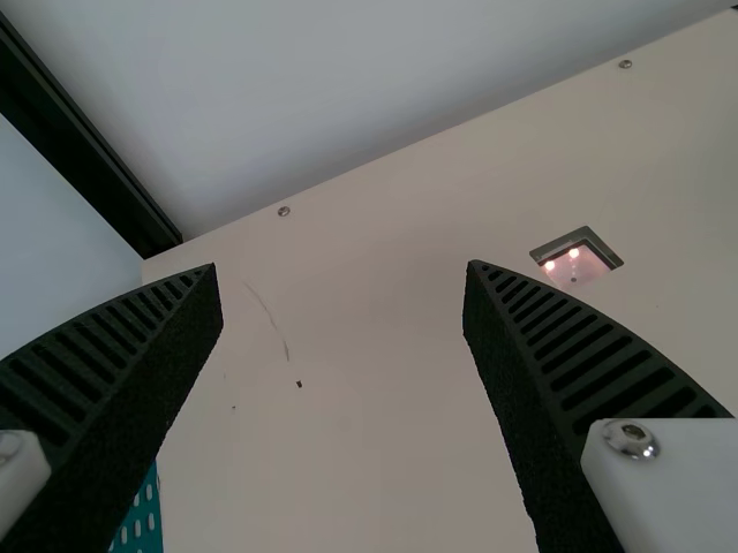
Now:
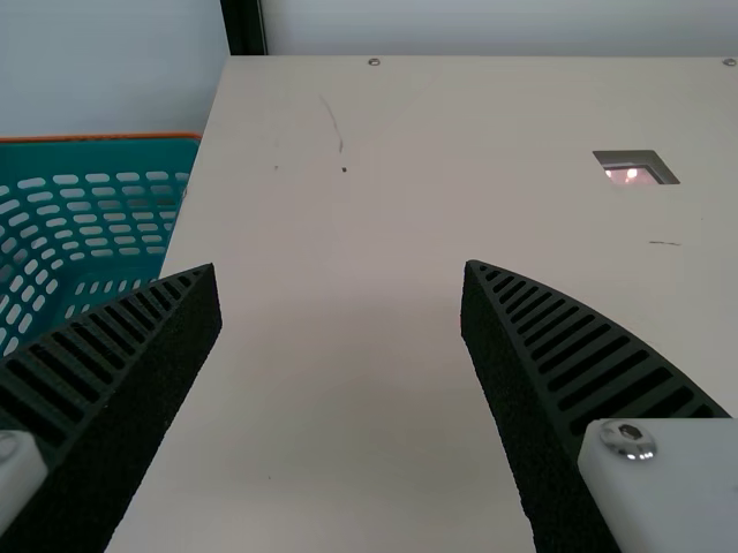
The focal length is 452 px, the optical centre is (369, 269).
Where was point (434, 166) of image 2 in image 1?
[383, 340]
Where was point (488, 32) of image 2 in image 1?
[382, 122]
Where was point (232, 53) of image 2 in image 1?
[144, 258]
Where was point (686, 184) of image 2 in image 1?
[631, 266]
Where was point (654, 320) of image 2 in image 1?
hidden
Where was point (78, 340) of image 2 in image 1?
on the gripper
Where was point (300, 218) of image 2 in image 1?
[277, 469]
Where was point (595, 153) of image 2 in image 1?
[531, 253]
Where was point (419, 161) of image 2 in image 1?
[367, 339]
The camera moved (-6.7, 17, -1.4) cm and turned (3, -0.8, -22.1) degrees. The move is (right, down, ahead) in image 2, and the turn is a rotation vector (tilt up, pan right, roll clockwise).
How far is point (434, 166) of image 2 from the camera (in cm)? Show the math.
Same point in image 1: (383, 340)
Lens distortion: small
With the camera's turn undone = (383, 340) rotated by (-3, 0.8, 22.1) degrees = (357, 365)
Parallax in y = 365 - 166 = 199 px
Pixels from centre = 365 - 269 = 96 px
Depth = (focal length · move down - pixels from centre · move ahead) / parallax = (452 · 17 - 96 · (-1.4)) / 199 = (7684 - (-134.4)) / 199 = 7818.4 / 199 = 39.3 cm
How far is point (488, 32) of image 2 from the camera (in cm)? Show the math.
Same point in image 1: (382, 122)
Lens distortion: small
With the camera's turn undone = (382, 122) rotated by (-3, 0.8, 22.1) degrees = (437, 164)
Parallax in y = 164 - 32 = 132 px
Pixels from centre = 164 - 269 = -105 px
Depth = (focal length · move down - pixels from centre · move ahead) / parallax = (452 · 17 - (-105) · (-1.4)) / 132 = (7684 - 147) / 132 = 7537 / 132 = 57.1 cm
